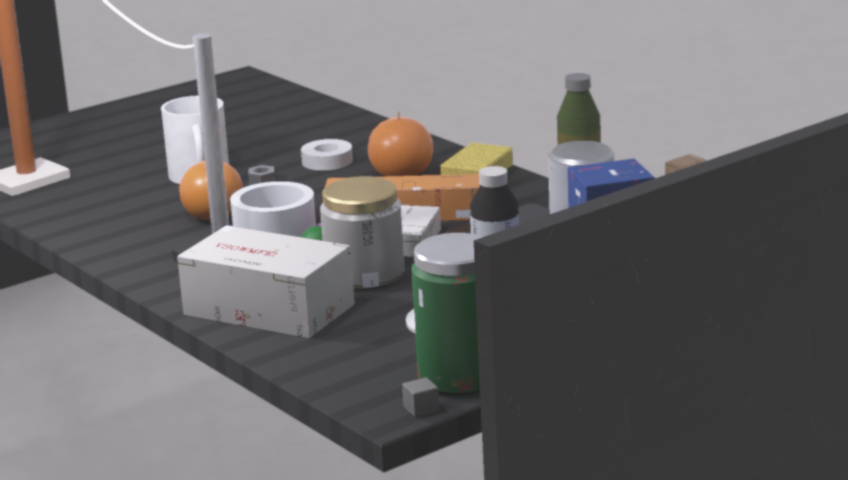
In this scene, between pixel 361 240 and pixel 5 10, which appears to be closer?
pixel 361 240

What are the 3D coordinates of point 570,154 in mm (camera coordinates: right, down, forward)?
(164, -95, 2150)

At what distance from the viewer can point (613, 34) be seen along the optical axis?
5817 millimetres

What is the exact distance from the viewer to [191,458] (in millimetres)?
3451

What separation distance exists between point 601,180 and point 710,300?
1.058 feet

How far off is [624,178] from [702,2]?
4.204 m

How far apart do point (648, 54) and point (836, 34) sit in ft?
1.898

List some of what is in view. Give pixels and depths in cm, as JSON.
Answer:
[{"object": "box", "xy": [266, 281], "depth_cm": 199.3}]

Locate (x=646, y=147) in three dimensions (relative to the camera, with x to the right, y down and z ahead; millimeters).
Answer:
(562, -234, 4863)

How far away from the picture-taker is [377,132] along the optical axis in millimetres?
2395

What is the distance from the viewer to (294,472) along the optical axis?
338.4cm

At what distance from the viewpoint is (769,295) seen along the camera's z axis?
5.780 ft

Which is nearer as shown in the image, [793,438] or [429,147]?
[793,438]

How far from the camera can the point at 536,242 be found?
61.47 inches

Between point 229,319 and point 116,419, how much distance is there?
1.636m

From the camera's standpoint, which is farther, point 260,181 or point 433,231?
point 260,181

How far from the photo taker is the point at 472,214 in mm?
2088

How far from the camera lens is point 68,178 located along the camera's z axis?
2.485m
